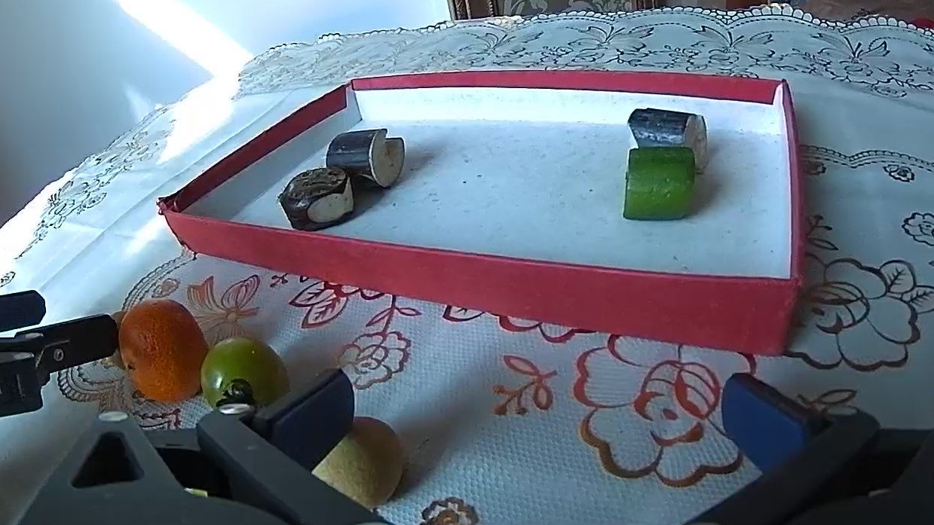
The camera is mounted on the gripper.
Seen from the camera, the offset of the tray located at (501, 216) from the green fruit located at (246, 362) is 8 centimetres right, 5 centimetres up and 10 centimetres forward.
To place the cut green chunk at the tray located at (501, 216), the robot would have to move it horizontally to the left in the image.
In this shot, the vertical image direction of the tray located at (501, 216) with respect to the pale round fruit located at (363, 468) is up.
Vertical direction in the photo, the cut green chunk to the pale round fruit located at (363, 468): down.
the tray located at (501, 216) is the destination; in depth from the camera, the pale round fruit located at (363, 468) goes farther
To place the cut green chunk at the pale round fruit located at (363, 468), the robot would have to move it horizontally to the left in the image.
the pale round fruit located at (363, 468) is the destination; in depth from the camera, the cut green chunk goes closer
